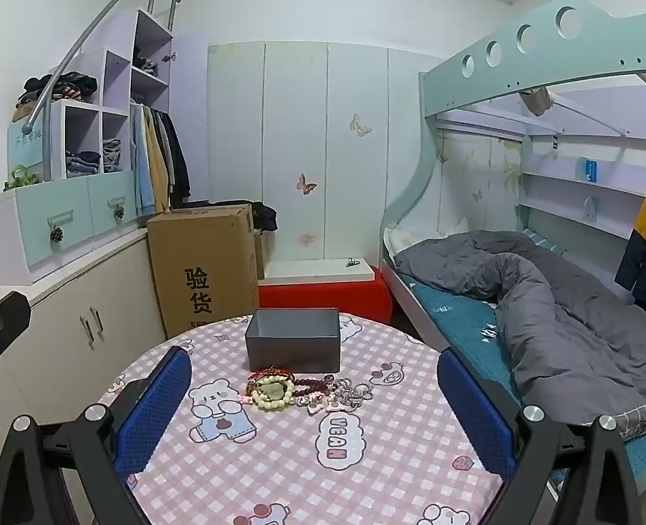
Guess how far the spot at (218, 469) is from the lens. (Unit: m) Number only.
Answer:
0.273
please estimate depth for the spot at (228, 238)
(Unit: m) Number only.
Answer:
1.220
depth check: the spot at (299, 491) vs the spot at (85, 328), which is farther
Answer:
spot at (85, 328)
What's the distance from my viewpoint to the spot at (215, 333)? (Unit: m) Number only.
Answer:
0.557
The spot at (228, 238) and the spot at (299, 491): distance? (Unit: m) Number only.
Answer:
1.088
